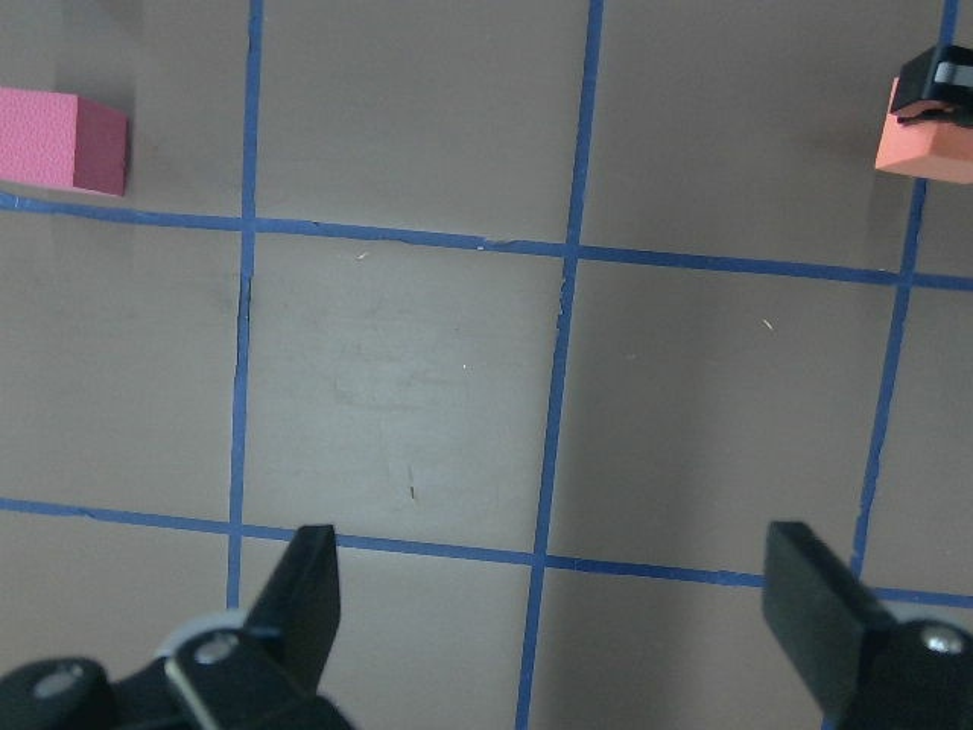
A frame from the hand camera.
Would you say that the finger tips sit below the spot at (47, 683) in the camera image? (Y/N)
N
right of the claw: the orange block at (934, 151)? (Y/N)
Y
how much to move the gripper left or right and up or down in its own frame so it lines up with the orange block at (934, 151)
0.232 m right, 0.106 m up
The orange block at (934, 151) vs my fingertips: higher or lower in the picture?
higher
